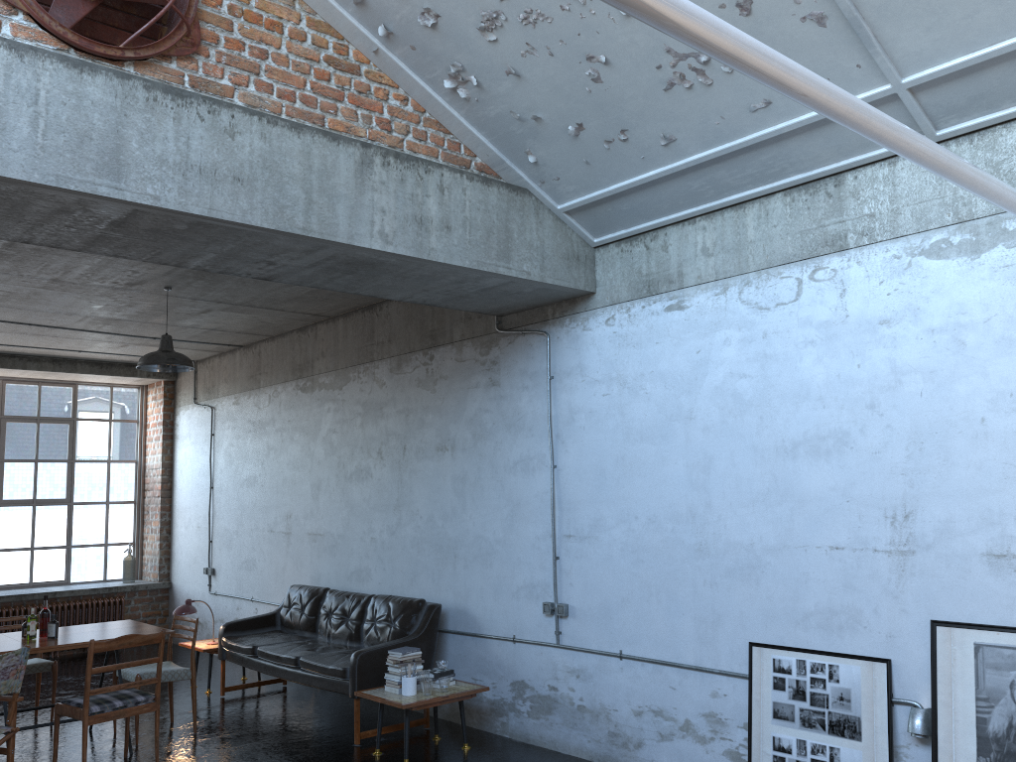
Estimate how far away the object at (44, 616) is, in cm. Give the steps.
Edge pixels: (45, 595), (45, 637)
Physical span ≈ 33.8 cm
Span in the image = 637 - 595 = 42 px
Focal length ≈ 880 px
Depth = focal length * physical span / span in the image = 880 * 33.8 / 42 = 708.2 cm
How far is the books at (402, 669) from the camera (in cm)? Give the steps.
Edge pixels: (386, 669), (423, 669)
Physical span ≈ 28.1 cm
Span in the image = 423 - 386 = 37 px
Depth = focal length * physical span / span in the image = 880 * 28.1 / 37 = 668.3 cm
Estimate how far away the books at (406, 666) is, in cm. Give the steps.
Edge pixels: (387, 667), (423, 665)
Physical span ≈ 28.0 cm
Span in the image = sqrt((423 - 387)^2 + (667 - 665)^2) = 36 px
Depth = focal length * physical span / span in the image = 880 * 28.0 / 36 = 684.4 cm
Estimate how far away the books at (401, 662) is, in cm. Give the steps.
Edge pixels: (386, 662), (422, 659)
Physical span ≈ 28.1 cm
Span in the image = sqrt((422 - 386)^2 + (662 - 659)^2) = 36 px
Depth = focal length * physical span / span in the image = 880 * 28.1 / 36 = 686.9 cm
